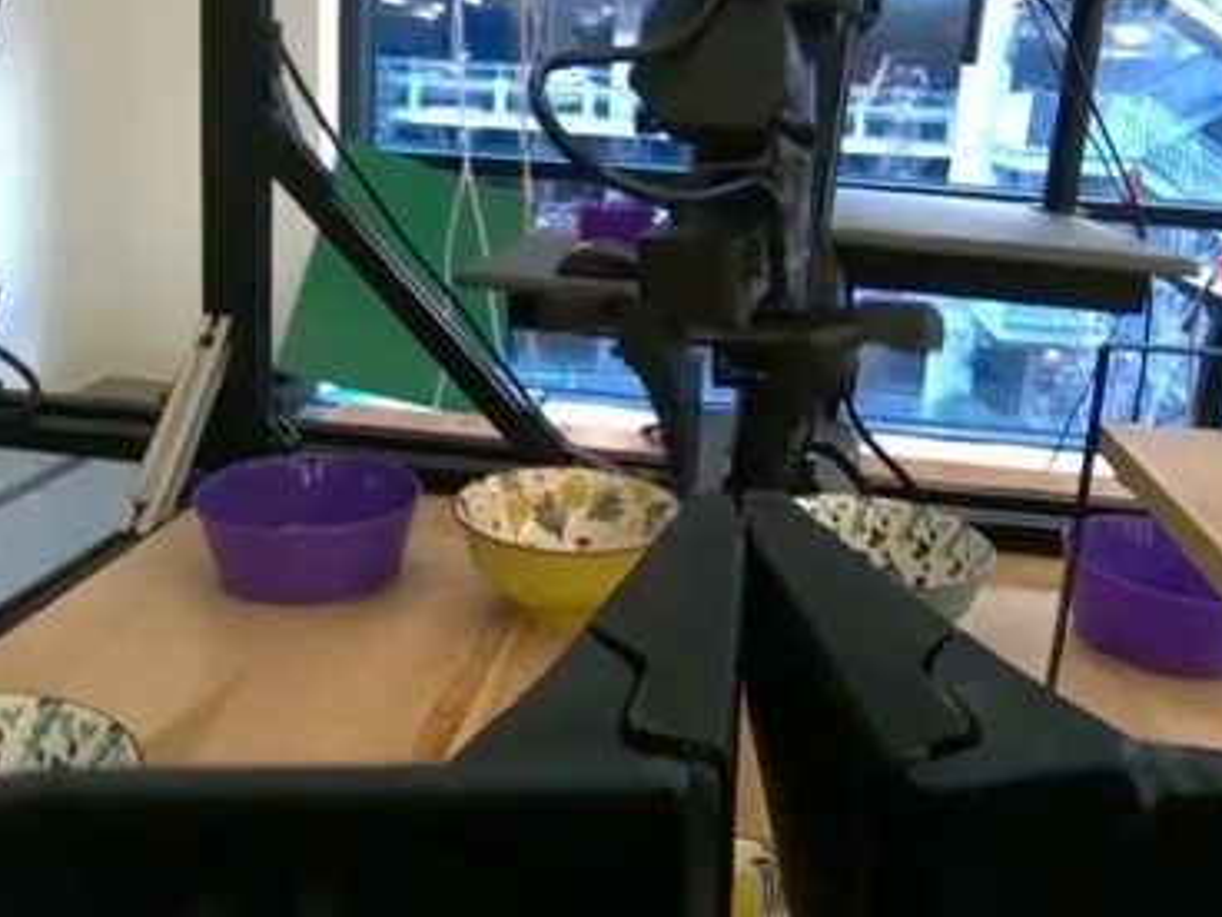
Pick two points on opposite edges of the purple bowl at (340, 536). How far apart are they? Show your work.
Actual span ≈ 10.1 cm
Edges: (207, 529), (406, 529)
Span in the image = 406 - 207 = 199 px
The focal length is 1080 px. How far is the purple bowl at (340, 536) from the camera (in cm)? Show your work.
Distance = focal length · actual span / span in the image = 1080 · 10.1 / 199 = 54.8 cm
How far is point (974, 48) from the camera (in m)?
1.137
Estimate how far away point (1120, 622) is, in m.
0.554
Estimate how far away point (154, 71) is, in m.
3.207
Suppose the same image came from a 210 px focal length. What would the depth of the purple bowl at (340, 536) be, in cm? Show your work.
Distance = focal length · actual span / span in the image = 210 · 10.1 / 199 = 10.7 cm
